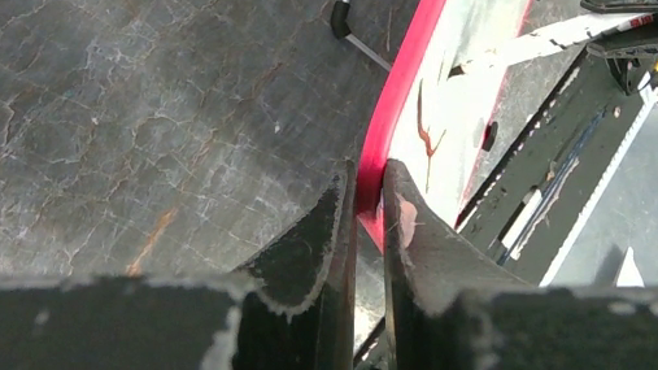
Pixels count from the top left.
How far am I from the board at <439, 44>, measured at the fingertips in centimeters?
Roughly 4.0 cm
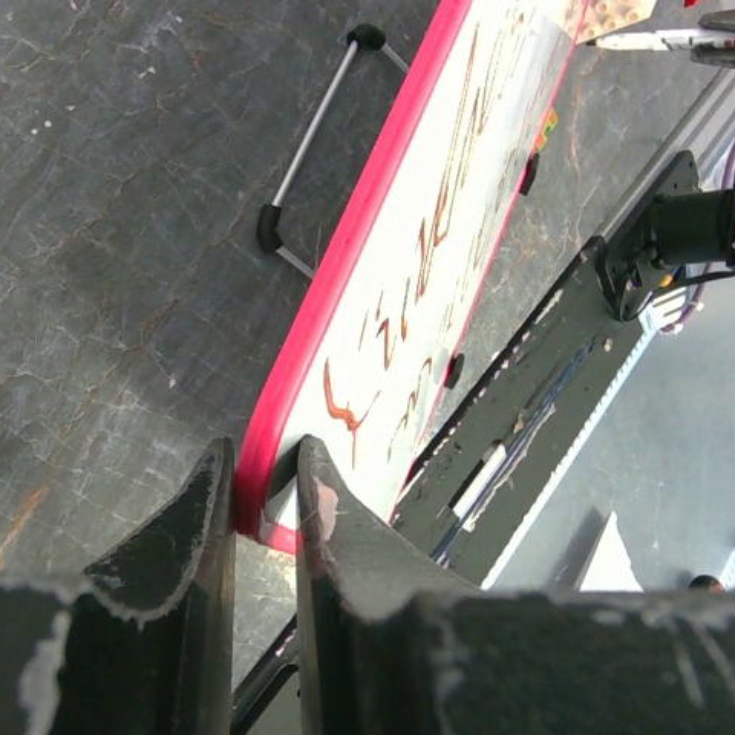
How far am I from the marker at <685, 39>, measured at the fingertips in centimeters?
Roughly 34.7 cm
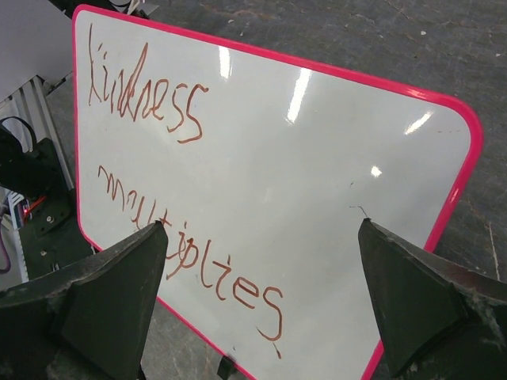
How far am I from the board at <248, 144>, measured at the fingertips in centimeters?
Roughly 13.6 cm
